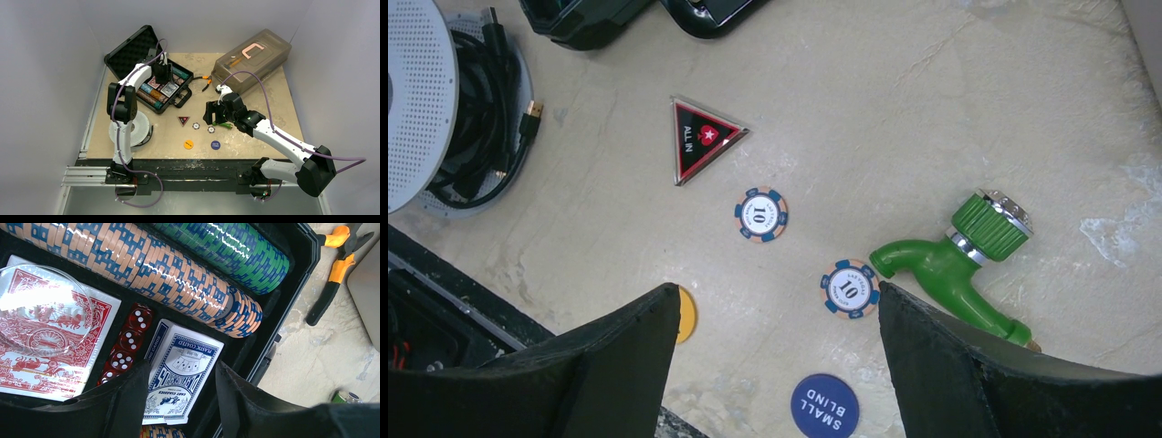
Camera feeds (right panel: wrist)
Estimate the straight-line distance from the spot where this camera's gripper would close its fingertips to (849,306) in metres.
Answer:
0.133

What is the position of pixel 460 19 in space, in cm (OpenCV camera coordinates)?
(-31.5, -20.1, 38.3)

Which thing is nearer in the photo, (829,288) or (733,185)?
(829,288)

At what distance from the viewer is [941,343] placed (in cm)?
8.8

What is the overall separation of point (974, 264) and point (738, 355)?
0.575ft

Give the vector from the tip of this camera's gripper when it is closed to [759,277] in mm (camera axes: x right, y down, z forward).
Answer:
(-15, 13, 142)

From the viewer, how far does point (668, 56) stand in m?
0.314

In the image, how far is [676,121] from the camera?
1.001 feet

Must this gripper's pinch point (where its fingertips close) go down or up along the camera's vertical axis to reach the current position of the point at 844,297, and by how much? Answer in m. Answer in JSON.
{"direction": "down", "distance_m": 0.023}

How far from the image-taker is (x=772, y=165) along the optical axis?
0.288m

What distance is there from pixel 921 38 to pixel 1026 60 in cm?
6.5

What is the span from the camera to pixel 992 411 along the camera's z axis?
0.067 metres

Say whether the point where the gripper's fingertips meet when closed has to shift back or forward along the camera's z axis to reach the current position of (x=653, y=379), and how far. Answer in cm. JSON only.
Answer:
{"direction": "back", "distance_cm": 3.3}

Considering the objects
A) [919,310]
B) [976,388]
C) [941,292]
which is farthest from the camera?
[941,292]

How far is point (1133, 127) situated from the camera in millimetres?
223

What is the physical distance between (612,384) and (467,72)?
15.89 inches

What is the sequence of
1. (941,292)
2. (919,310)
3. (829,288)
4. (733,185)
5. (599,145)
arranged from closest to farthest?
(919,310), (941,292), (829,288), (733,185), (599,145)

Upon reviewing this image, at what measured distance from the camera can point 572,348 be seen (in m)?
0.082

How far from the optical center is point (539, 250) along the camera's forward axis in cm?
35.3

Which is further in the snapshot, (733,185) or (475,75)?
(475,75)

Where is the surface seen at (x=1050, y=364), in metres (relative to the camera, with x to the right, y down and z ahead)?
(0.048, 0.025, 0.071)

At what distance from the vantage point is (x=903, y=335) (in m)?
0.115

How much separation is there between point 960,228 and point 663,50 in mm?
259

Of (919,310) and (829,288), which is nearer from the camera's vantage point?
(919,310)

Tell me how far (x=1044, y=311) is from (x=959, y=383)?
0.199 m

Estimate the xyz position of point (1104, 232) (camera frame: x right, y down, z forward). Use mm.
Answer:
(187, 5, 227)

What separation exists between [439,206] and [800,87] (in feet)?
1.237
